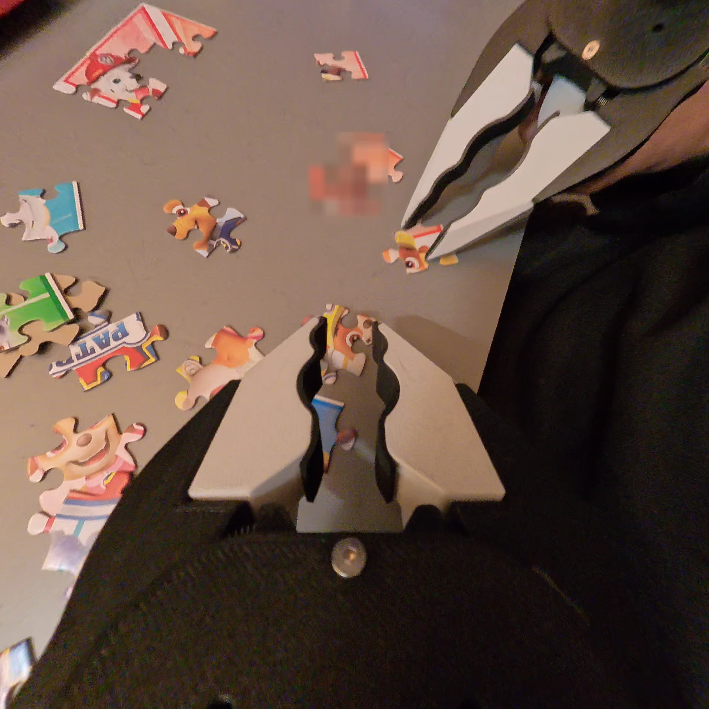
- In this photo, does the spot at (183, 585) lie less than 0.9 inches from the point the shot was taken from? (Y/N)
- N.
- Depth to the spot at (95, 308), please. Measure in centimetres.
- 17.0 centimetres.
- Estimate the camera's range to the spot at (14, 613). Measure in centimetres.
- 12.7 centimetres.
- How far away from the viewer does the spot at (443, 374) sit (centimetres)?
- 9.9 centimetres.
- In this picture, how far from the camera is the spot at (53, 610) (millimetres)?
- 128 millimetres.
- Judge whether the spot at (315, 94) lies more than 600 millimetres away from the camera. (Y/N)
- N.
